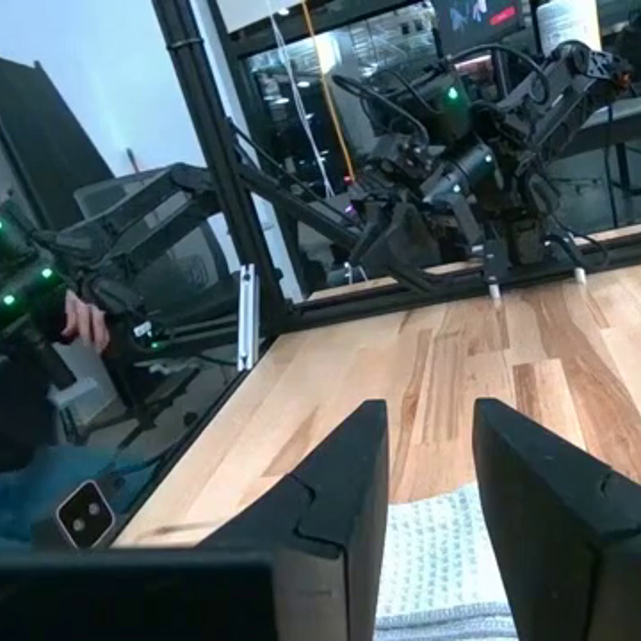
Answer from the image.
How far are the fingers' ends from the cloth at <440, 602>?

224 mm

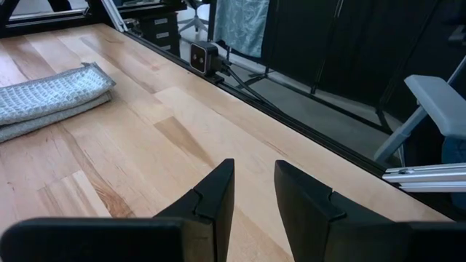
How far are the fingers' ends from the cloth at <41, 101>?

369 mm

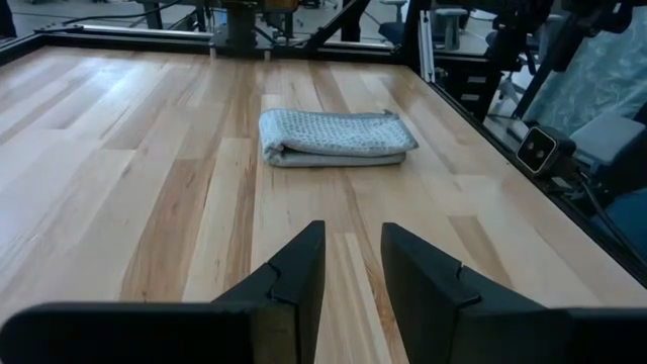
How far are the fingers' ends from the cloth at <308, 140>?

296 mm

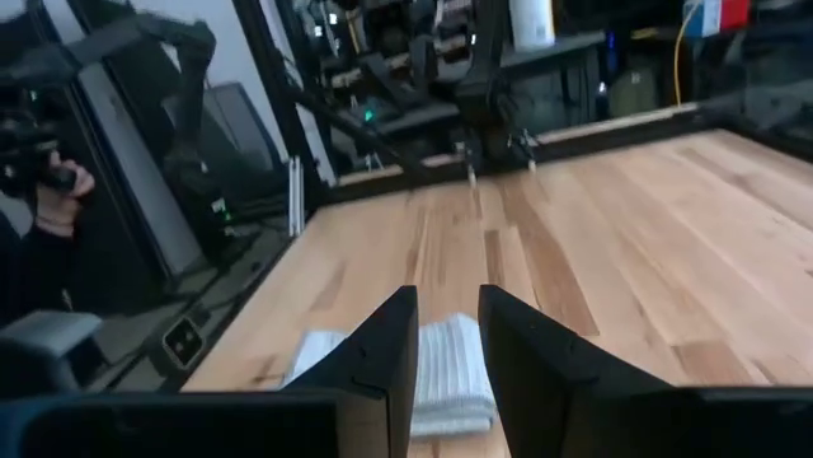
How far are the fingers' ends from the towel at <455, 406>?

214 mm

